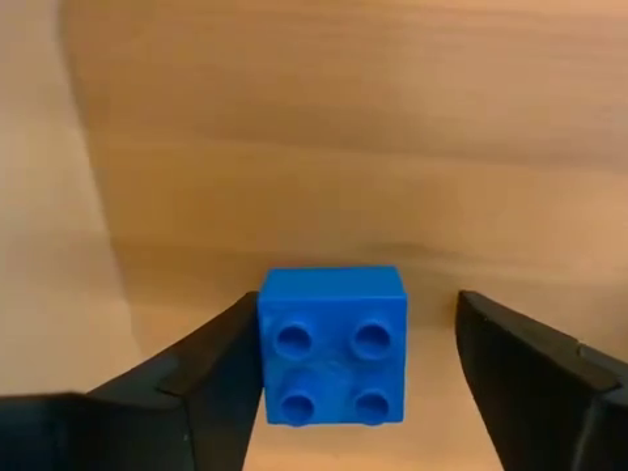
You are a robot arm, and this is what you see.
Depth of pixel [599, 219] from the viewer? Reply in plain English. It's about 0.103 m away.
How much further from the camera does pixel [308, 152] appear to be than pixel [215, 386]? Reply in plain English. That's about 0.032 m.
the depth at pixel [165, 55]? Reply in plain English. Roughly 0.097 m.
Does pixel [572, 441] lie beyond 0.082 m of the camera? (yes/no) no
How far off is pixel [538, 200] from whoever took this picture? Reply in plain English. 0.102 m, roughly.
